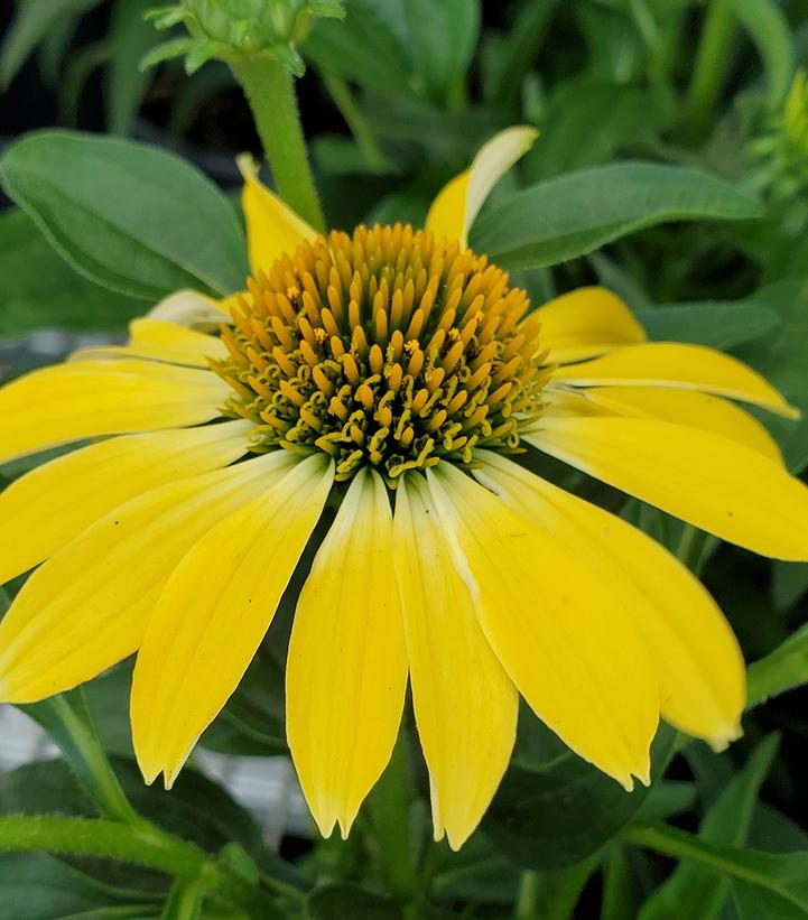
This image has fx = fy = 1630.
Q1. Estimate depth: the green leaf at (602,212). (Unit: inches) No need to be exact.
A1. Approx. 8 in.

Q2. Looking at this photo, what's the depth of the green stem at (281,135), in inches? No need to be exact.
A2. Approx. 8 in.

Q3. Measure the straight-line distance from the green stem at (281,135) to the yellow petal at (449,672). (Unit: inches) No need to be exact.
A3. Approx. 3 in.

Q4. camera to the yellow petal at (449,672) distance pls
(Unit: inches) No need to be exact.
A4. Approx. 7 in.

